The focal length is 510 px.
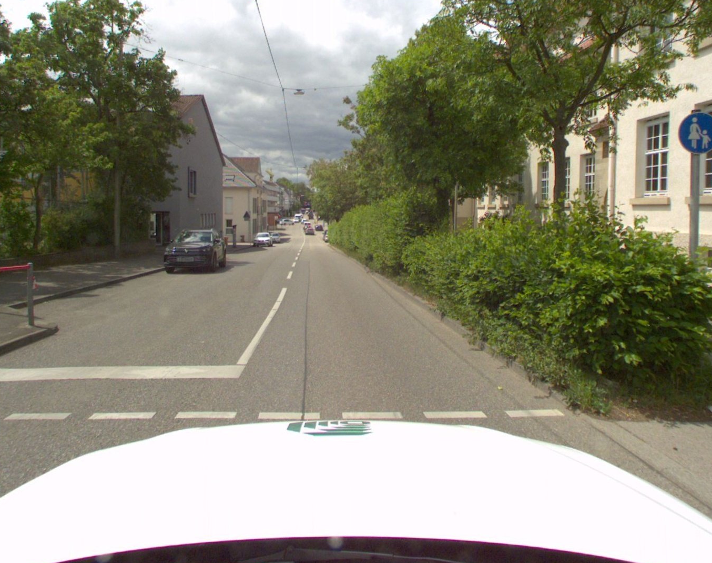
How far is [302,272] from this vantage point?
720 inches

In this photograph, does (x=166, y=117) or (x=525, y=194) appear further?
(x=525, y=194)

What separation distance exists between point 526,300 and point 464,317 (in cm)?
250

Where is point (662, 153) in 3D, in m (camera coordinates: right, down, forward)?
(9.03, -3.77, 15.49)

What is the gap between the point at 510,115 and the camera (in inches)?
237

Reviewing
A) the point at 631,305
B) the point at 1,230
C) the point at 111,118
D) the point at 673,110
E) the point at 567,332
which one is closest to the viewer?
the point at 631,305

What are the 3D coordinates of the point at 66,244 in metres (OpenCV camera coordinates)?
(-12.21, -1.53, 20.54)

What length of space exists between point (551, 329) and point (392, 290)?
26.6 ft

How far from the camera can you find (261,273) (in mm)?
17667

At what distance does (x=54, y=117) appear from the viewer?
15.5m

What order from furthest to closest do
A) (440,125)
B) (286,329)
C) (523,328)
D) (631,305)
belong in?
(440,125), (286,329), (523,328), (631,305)

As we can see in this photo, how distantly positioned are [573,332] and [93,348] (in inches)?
222

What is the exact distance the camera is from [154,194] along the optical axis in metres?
30.1

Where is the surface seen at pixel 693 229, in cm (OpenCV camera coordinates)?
(891, -143, 1420)

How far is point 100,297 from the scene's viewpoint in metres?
11.5

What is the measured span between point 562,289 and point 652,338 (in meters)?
0.79

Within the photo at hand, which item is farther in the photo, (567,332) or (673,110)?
(673,110)

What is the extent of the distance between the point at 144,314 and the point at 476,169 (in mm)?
7720

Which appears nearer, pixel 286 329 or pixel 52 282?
pixel 286 329

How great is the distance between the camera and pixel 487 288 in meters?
7.03

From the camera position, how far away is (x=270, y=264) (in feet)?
72.0

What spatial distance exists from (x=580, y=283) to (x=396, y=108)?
25.7 feet

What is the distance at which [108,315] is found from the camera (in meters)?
9.02
